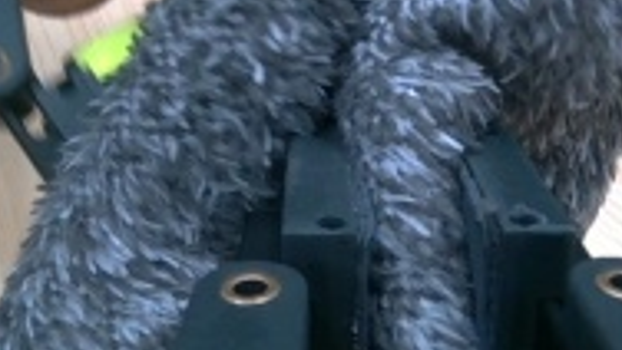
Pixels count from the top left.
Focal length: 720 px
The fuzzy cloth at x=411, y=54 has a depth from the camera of 9 centimetres.
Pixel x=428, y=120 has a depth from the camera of 8 centimetres.
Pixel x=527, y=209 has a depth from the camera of 7 centimetres.
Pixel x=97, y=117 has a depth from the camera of 9 centimetres.
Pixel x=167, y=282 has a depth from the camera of 8 centimetres.
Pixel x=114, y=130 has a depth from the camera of 9 centimetres.
